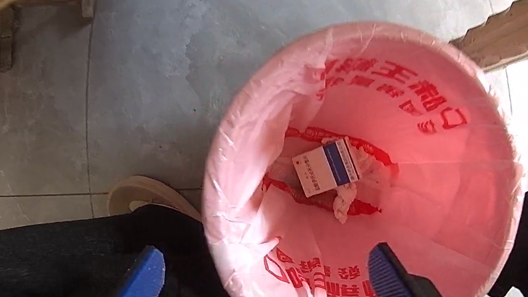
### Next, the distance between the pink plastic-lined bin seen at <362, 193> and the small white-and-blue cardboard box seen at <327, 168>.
8.4cm

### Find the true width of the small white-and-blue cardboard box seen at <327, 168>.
8.4cm

